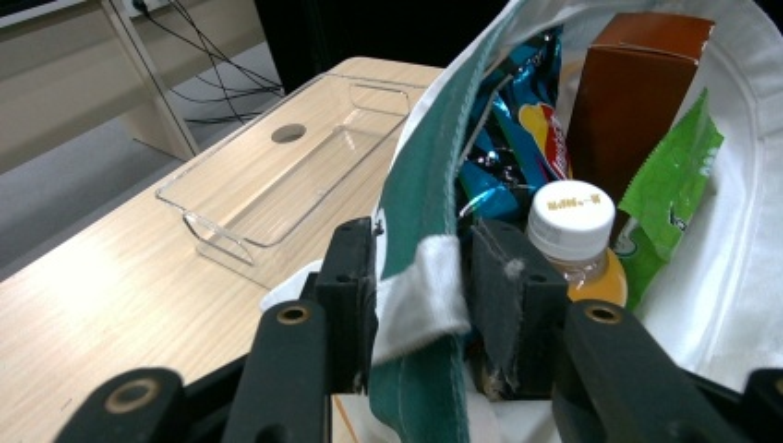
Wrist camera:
### Is the breadth of the white cap located at column 571, row 211 smaller than 4 centimeters? (Y/N)
Y

### Estimate the distance between the camera and the white cap located at column 571, row 211. In centimetres, please. Just the number.
15.3

